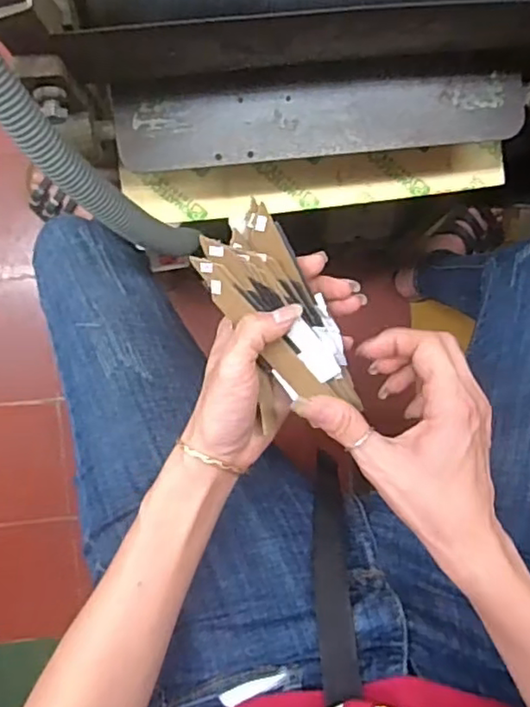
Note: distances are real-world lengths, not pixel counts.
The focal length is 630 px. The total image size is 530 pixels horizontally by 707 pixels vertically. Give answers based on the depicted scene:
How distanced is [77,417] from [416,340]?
0.983ft

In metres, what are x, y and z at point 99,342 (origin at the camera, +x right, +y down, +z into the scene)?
(-0.135, -0.010, 0.517)

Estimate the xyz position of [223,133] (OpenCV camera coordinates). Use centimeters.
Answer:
(-3.0, -15.9, 44.3)

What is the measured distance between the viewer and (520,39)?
1.377ft

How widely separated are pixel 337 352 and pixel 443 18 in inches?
9.12

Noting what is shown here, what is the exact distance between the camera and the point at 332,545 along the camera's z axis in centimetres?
45.3

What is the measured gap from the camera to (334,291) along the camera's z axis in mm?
394

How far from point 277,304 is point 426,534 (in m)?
0.152

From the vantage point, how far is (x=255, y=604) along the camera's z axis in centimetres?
43.3

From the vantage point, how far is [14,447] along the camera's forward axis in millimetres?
1046

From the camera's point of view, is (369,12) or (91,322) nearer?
(369,12)

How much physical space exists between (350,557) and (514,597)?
0.489 ft

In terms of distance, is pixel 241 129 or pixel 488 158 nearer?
pixel 241 129

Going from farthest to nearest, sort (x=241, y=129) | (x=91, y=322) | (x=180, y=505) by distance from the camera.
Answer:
(x=91, y=322) → (x=241, y=129) → (x=180, y=505)

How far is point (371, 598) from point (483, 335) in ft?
0.900

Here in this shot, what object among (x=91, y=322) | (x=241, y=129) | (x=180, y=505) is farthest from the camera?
(x=91, y=322)

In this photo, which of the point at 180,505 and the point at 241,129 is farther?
the point at 241,129

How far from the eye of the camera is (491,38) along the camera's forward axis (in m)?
0.418

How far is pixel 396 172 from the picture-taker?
534 mm

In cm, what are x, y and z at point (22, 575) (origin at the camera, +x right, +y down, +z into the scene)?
(-40.2, 36.5, 106.6)

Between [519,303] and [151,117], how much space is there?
1.187 feet

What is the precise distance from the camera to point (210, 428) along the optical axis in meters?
0.363

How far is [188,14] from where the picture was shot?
37.4cm
